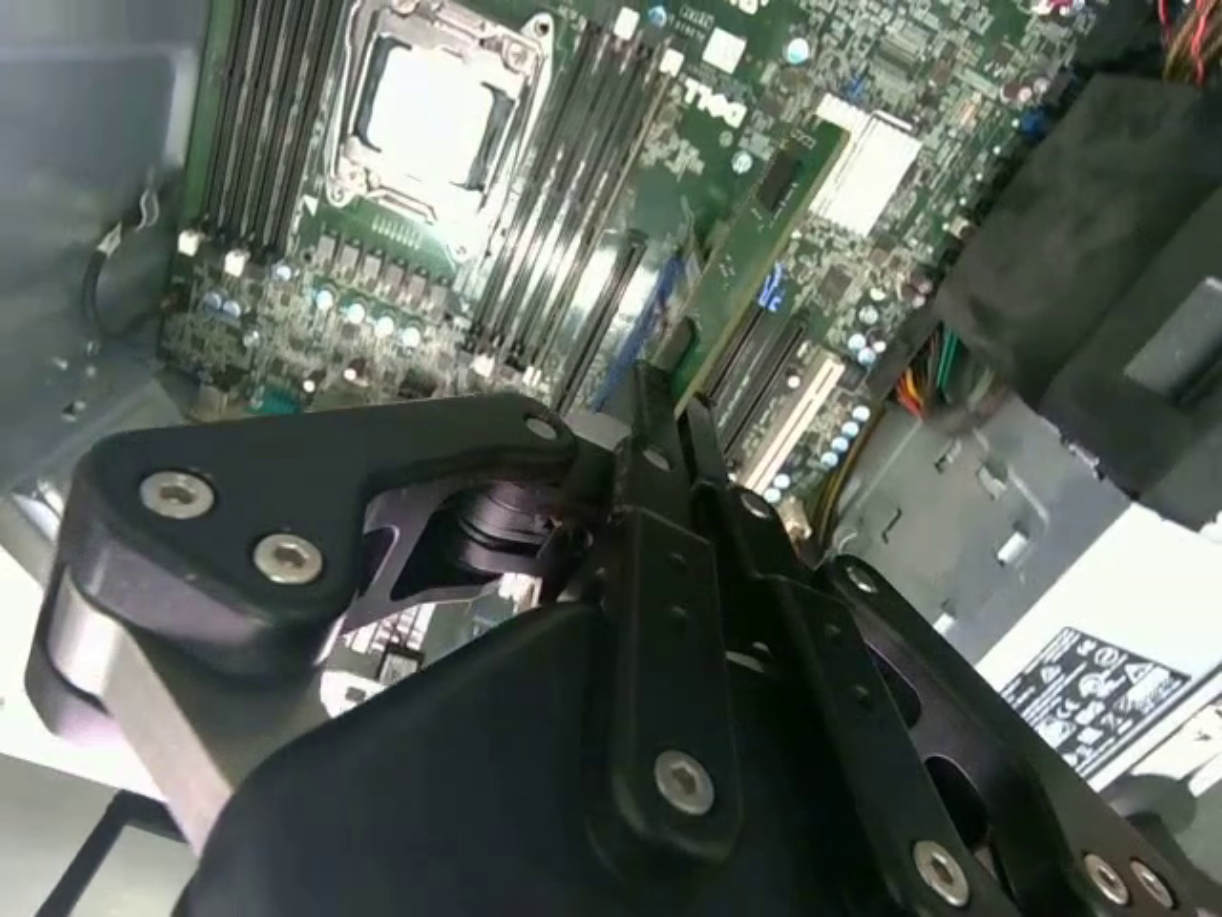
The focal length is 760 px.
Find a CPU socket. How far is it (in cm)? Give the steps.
Location: (443, 90)
Edge pixels: (339, 98), (531, 129)
Size in pixels = sqrt((531 - 339)**2 + (129 - 98)**2) = 194 px
Physical size ~ 7.7 cm
Depth = focal length * physical size / size in pixels = 760 * 7.7 / 194 = 30.2 cm
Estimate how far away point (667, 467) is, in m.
0.124
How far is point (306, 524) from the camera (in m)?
0.075
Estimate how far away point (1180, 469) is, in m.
0.201
